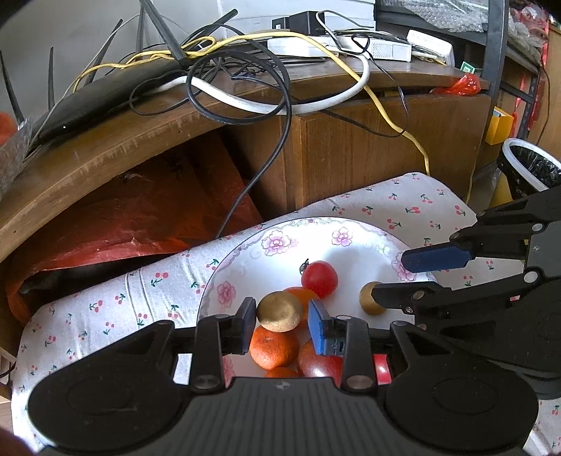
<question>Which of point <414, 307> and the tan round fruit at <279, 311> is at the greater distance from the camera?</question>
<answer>the tan round fruit at <279, 311></answer>
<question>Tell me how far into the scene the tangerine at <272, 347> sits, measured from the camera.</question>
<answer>~15.7 cm</answer>
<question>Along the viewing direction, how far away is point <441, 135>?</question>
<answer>~30.9 cm</answer>
